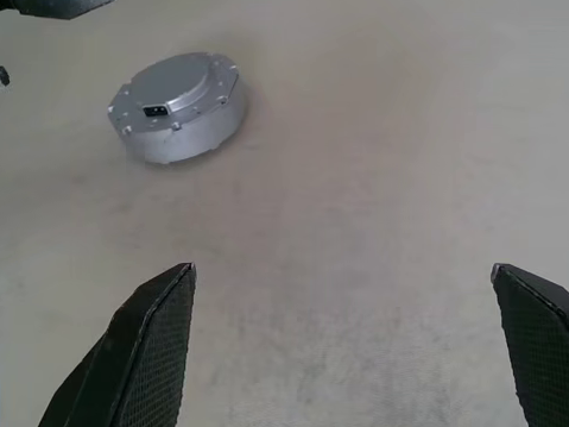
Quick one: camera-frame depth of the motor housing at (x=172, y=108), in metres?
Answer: 0.300
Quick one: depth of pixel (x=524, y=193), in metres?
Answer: 0.237
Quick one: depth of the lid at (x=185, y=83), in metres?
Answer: 0.307
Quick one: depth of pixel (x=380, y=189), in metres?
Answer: 0.261
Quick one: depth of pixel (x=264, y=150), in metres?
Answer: 0.310
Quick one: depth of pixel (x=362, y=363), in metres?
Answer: 0.196
